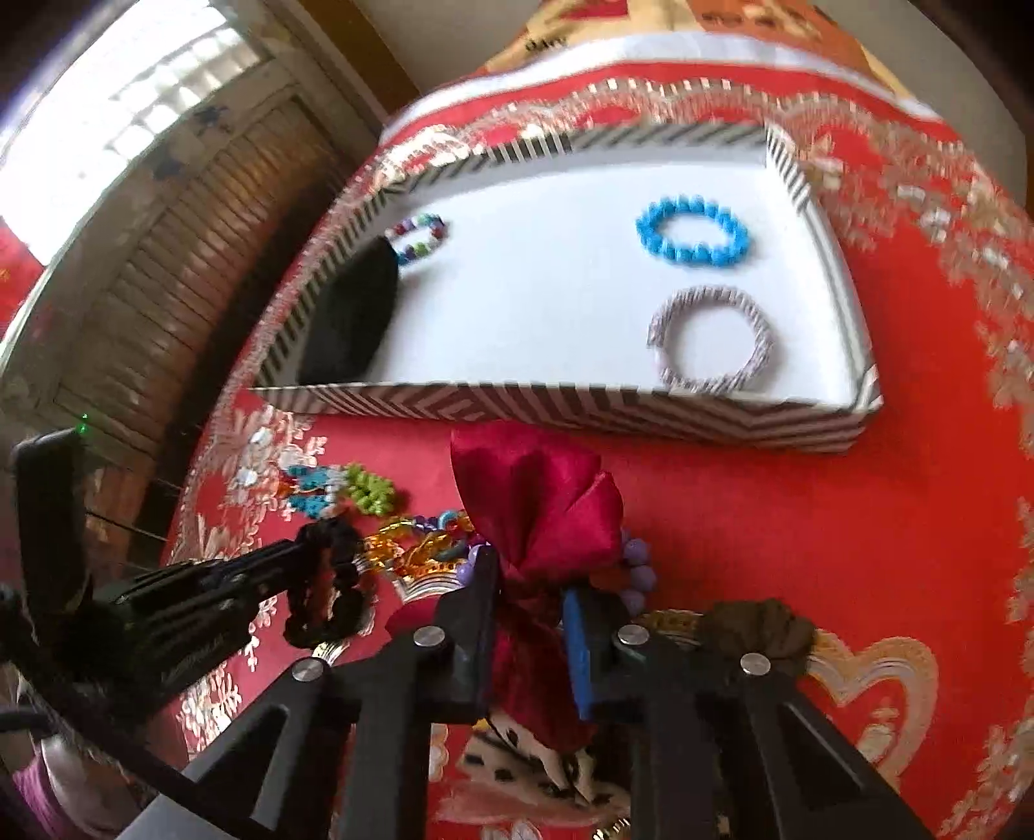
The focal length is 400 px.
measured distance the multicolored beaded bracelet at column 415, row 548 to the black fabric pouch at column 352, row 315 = 14.8 centimeters.
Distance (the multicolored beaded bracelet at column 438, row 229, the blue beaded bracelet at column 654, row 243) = 17.0 centimeters.
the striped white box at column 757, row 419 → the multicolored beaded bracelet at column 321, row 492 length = 21.2 centimeters.
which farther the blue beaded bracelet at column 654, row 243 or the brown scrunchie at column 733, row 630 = The blue beaded bracelet.
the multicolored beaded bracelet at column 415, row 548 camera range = 16.4 centimeters.
